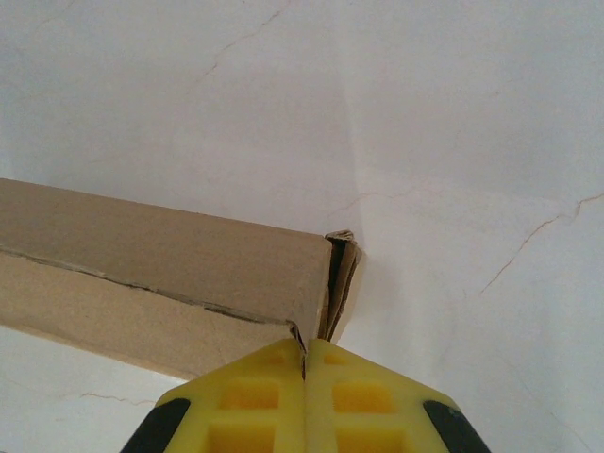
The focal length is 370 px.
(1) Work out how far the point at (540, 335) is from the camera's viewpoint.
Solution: About 9.3 inches.
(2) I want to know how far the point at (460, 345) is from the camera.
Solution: About 9.6 inches.
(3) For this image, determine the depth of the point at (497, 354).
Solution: About 9.4 inches.
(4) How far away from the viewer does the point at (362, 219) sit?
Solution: About 10.5 inches.
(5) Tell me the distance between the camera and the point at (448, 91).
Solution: About 10.4 inches.
